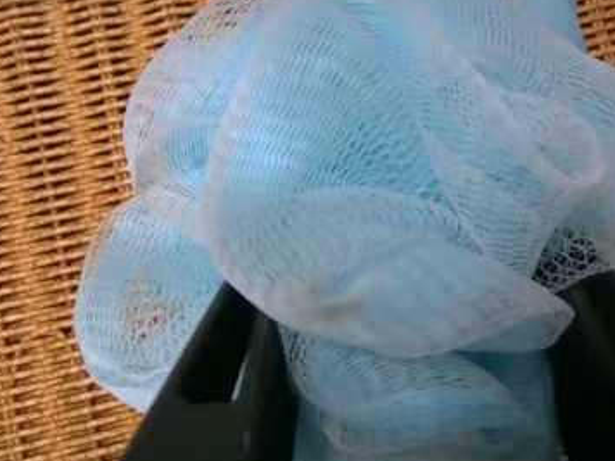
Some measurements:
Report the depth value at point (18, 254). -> 224 millimeters.
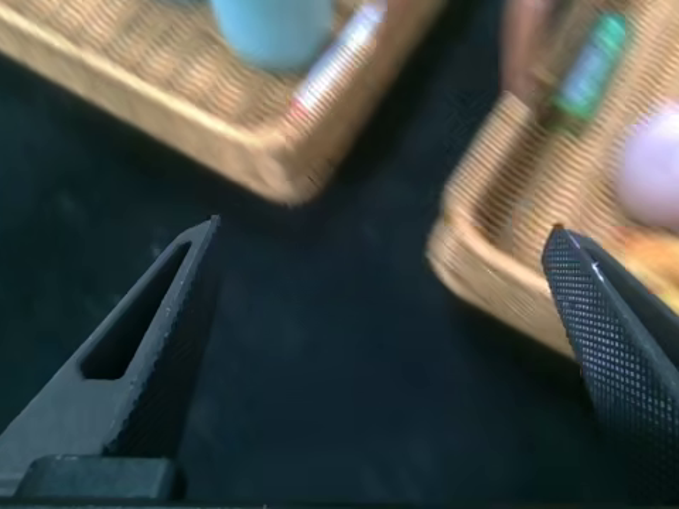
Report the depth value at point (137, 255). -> 295 millimeters.
